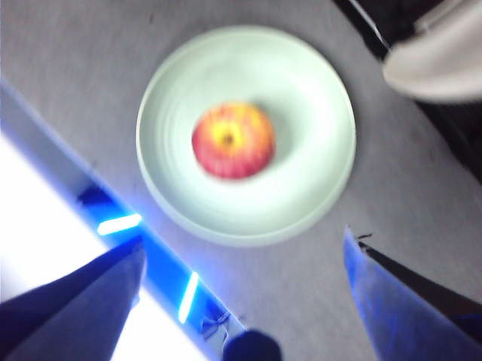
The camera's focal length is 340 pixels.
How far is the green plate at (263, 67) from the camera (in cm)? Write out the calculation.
True span ≈ 20.0 cm
Edges: (136, 136), (355, 136)
Apparent span = 355 - 136 = 219 px
Depth = focal length × true span / apparent span = 340 × 20.0 / 219 = 31.1 cm
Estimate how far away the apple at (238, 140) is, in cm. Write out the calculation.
True span ≈ 6.7 cm
Edges: (192, 140), (274, 140)
Apparent span = 274 - 192 = 82 px
Depth = focal length × true span / apparent span = 340 × 6.7 / 82 = 27.8 cm
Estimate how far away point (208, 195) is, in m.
0.34
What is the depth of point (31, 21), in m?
0.33
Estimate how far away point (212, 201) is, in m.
0.34
